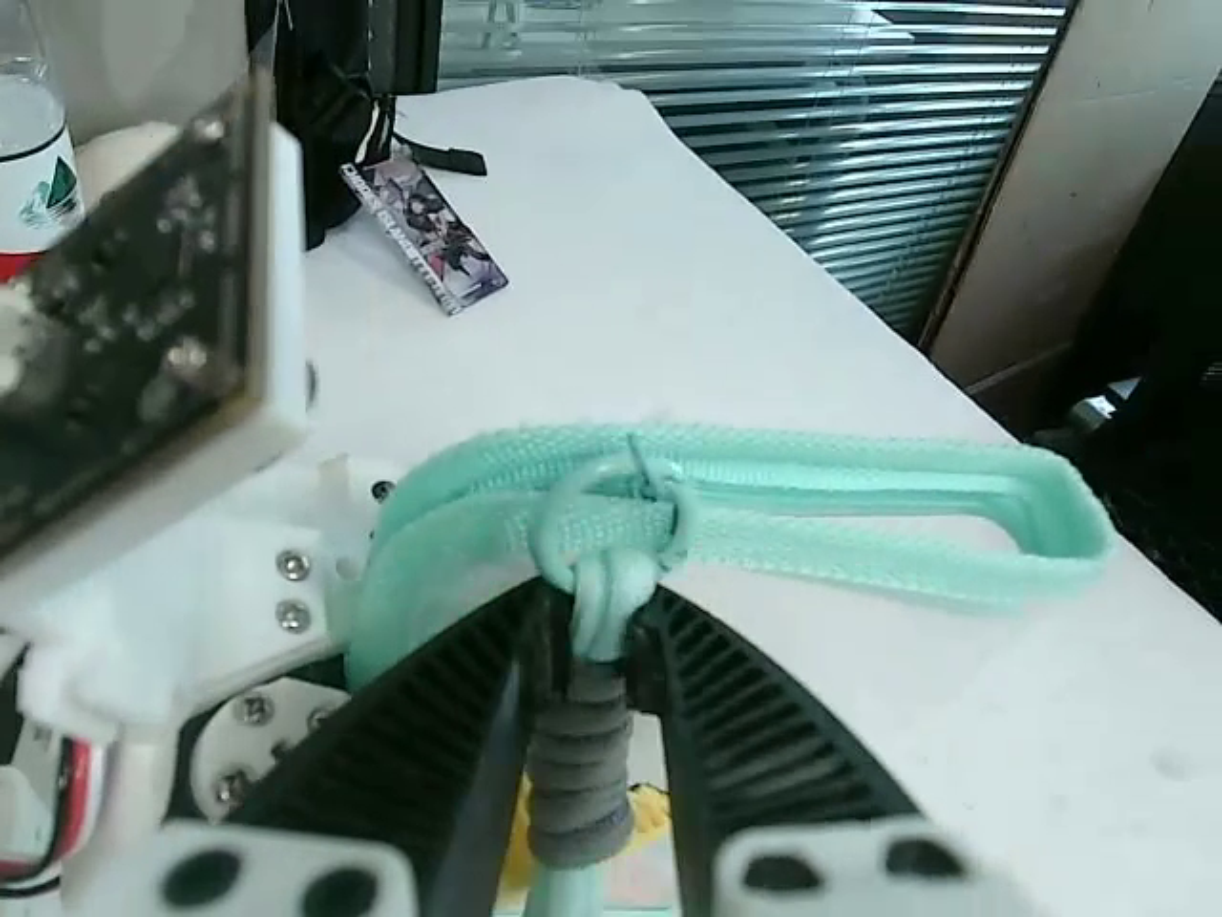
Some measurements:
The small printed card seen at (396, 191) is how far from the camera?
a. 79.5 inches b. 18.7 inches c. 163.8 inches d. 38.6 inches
b
